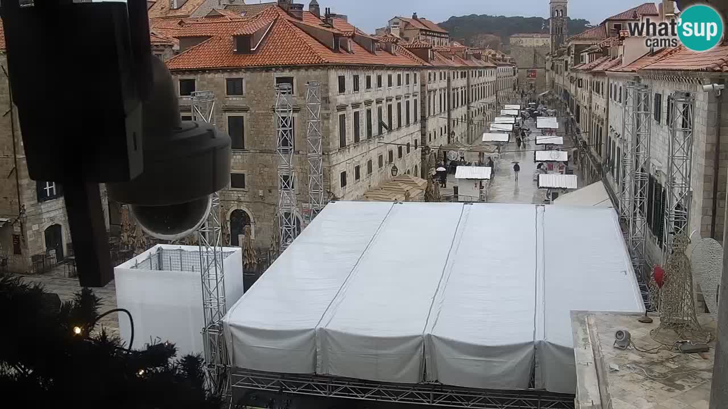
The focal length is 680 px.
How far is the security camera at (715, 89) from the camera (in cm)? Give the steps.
Edges: (701, 86), (724, 89)
True size ≈ 36.2 cm
Apparent size = √((724 - 701)² + (89 - 86)²) = 23 px
Depth = focal length × true size / apparent size = 680 × 36.2 / 23 = 1070.3 cm
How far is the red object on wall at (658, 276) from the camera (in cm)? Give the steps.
Edges: (659, 264), (658, 287)
True size ≈ 29.7 cm
Apparent size = √((659 - 658)² + (287 - 264)²) = 23 px
Depth = focal length × true size / apparent size = 680 × 29.7 / 23 = 878.1 cm
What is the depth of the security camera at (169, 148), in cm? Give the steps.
Edges: (153, 56), (177, 239)
True size ≈ 40.0 cm
Apparent size = √((177 - 153)² + (239 - 56)²) = 185 px
Depth = focal length × true size / apparent size = 680 × 40.0 / 185 = 147.0 cm
